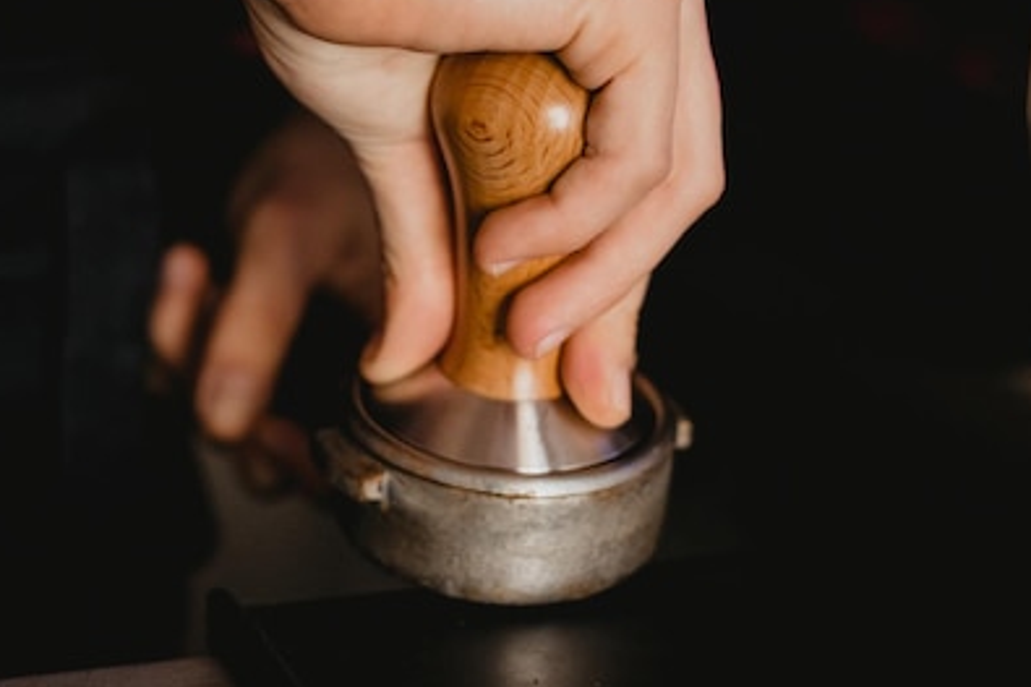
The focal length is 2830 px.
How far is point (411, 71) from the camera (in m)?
0.61
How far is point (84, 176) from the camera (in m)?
0.77
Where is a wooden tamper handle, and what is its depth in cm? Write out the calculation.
Position in the image: (489, 176)
Endpoints: (494, 398), (507, 56)
Apparent size = √((507 − 494)² + (398 − 56)²) = 342 px
Actual size ≈ 7.2 cm
Depth = focal length × actual size ÷ apparent size = 2830 × 7.2 ÷ 342 = 59.6 cm
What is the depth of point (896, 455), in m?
0.72
